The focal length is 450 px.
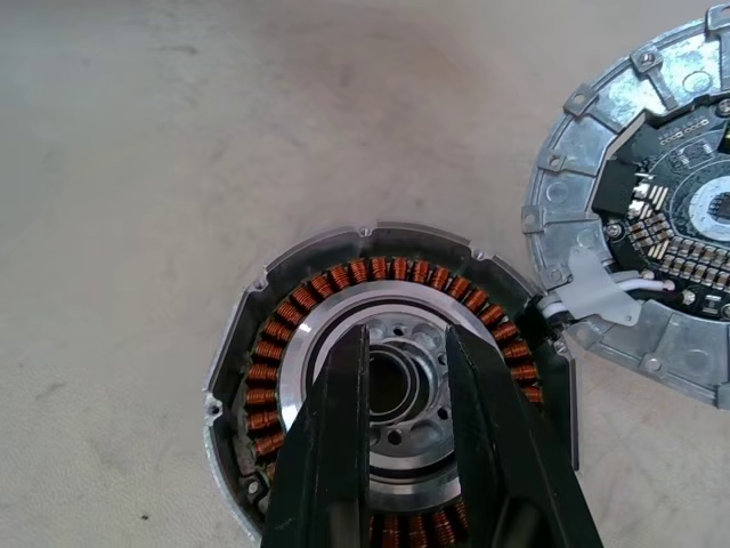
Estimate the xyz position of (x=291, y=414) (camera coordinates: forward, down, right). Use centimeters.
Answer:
(10.1, 3.3, -1.5)

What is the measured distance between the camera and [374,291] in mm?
115

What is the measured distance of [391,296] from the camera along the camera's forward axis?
0.378 ft

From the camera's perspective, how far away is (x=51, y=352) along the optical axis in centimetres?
12.5

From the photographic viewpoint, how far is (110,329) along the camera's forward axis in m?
0.130

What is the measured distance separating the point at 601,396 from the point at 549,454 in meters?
0.082

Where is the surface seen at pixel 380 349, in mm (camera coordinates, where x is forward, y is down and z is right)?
(111, 19, 5)

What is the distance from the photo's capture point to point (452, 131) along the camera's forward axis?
18.7cm

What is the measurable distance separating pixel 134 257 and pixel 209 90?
0.283ft

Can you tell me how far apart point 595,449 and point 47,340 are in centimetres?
16.0

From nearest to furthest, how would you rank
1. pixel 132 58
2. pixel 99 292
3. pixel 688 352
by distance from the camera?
pixel 688 352 → pixel 99 292 → pixel 132 58

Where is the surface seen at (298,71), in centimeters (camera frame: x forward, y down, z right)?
(20.0, -9.1, -2.7)

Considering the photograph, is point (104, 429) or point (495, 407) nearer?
point (495, 407)

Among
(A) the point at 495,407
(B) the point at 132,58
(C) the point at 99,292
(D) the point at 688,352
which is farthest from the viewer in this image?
(B) the point at 132,58

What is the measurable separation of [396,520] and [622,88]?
0.117 meters

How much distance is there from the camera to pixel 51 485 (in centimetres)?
10.7

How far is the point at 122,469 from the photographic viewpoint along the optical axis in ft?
0.361

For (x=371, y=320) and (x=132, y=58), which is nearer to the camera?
(x=371, y=320)

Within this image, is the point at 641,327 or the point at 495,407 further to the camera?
the point at 641,327

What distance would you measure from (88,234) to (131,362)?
50 mm

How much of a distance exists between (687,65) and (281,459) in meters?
0.126

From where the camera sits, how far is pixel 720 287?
0.103 m

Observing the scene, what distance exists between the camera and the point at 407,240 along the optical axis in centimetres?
12.5
